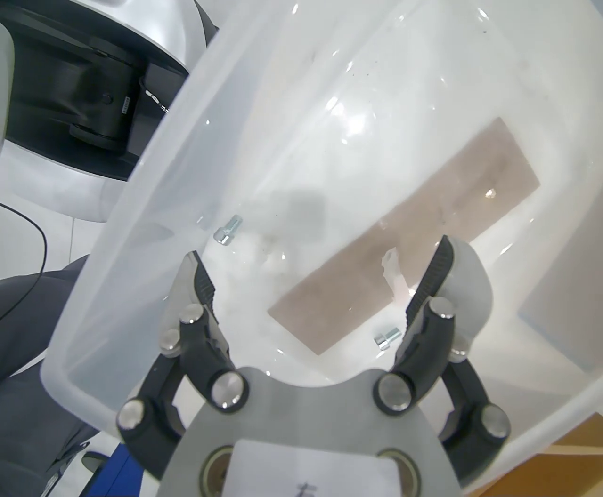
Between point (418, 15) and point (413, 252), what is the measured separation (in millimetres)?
149

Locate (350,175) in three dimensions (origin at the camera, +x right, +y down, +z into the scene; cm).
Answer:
(2.9, -4.0, 15.2)

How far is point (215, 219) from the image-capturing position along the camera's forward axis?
16.2cm

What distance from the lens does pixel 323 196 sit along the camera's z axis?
6.15 inches

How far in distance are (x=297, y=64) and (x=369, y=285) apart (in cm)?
15.8

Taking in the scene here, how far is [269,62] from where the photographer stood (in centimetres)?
13.3

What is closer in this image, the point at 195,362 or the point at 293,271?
the point at 195,362

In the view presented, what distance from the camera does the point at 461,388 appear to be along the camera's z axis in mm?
67

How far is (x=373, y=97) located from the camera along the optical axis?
138 mm

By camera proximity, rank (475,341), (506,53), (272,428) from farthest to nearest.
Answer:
1. (475,341)
2. (506,53)
3. (272,428)

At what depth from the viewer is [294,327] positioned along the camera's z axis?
18.9 centimetres

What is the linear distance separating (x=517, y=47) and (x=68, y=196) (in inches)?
29.93

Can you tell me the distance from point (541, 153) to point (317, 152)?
0.153 m

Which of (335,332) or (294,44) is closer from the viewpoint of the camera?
(294,44)

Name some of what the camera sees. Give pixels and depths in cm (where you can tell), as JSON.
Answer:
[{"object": "clear plastic bin", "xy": [141, 197]}, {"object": "brown label", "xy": [424, 226], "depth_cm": 16.2}]

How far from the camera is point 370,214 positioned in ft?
0.524

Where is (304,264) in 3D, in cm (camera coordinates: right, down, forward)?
(-0.1, 2.3, 17.2)

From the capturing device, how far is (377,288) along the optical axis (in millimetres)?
177
